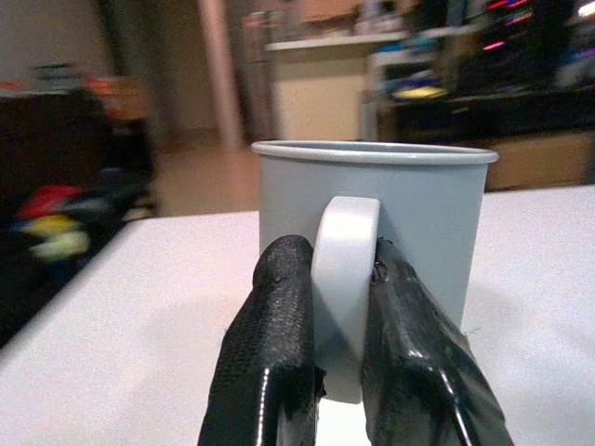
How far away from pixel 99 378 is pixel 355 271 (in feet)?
0.837

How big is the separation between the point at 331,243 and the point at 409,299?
0.064 feet

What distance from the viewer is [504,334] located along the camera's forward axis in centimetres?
26.9

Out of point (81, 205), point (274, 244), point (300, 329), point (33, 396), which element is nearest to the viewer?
point (300, 329)

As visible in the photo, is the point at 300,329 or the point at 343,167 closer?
the point at 300,329

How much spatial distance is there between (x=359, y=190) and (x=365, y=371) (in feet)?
0.151

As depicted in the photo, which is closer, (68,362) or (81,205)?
(68,362)

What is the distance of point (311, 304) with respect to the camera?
69mm

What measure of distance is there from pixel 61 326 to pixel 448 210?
0.328 m

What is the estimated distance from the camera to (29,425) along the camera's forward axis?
0.751ft

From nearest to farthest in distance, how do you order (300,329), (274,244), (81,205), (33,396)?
(300,329)
(274,244)
(33,396)
(81,205)

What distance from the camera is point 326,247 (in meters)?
0.078

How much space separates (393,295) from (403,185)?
42 millimetres

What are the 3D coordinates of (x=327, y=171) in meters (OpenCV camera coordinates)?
(0.008, -0.014, 0.103)

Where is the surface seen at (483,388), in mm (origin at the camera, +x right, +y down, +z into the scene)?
(29, 26, 60)

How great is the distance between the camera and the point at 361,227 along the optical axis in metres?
0.081

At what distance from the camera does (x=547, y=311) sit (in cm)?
28.9

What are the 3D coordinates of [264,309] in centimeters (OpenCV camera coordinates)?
(-0.6, 1.5, 6.5)

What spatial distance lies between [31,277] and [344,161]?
1.041 meters

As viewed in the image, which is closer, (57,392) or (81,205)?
(57,392)

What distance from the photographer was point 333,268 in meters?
0.075

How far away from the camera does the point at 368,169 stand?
99 millimetres

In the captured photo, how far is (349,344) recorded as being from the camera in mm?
77
